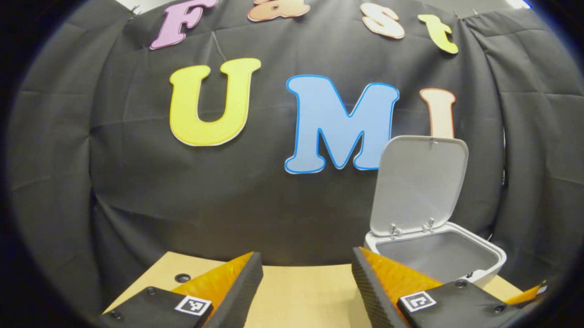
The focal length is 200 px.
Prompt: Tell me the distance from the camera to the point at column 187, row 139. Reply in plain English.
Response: Roughly 58.0 cm from the viewpoint.

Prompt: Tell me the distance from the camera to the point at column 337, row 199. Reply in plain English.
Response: Roughly 60.7 cm from the viewpoint.

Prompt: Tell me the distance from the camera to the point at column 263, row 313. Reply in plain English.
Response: Roughly 41.7 cm from the viewpoint.

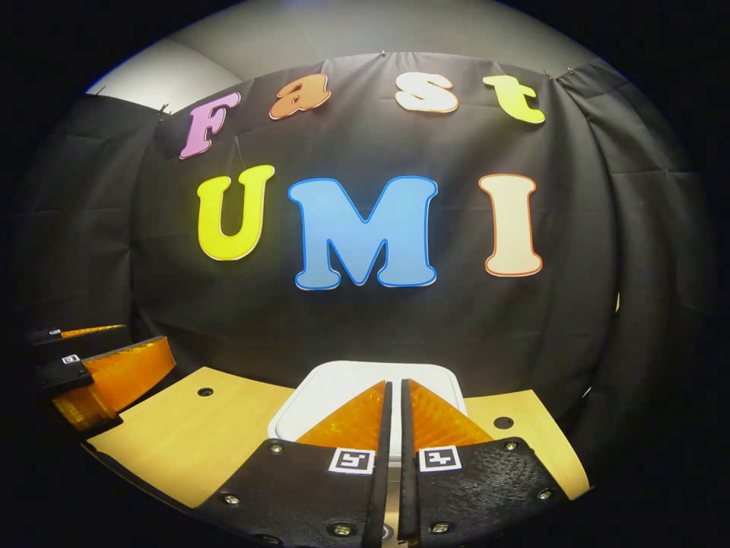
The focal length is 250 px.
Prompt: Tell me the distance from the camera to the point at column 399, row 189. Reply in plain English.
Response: Roughly 50.9 cm from the viewpoint.

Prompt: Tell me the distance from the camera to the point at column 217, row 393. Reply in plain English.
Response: Roughly 48.6 cm from the viewpoint.

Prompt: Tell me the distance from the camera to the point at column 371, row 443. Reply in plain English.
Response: Roughly 7.6 cm from the viewpoint.

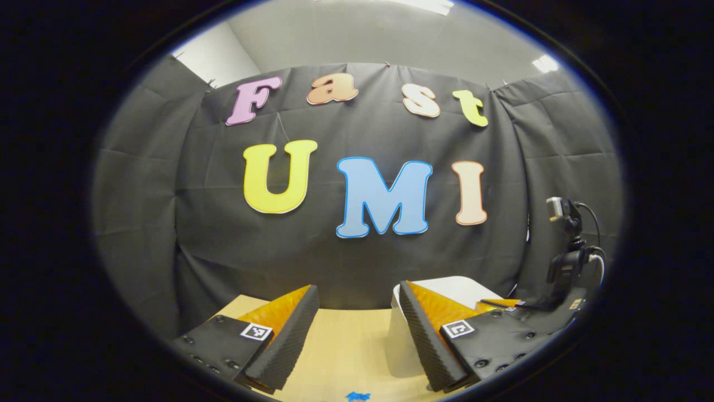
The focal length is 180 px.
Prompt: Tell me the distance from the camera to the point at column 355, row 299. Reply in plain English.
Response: Roughly 56.8 cm from the viewpoint.

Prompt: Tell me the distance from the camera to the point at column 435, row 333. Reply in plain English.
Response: Roughly 6.2 cm from the viewpoint.

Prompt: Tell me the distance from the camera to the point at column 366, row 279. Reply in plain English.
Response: Roughly 55.6 cm from the viewpoint.

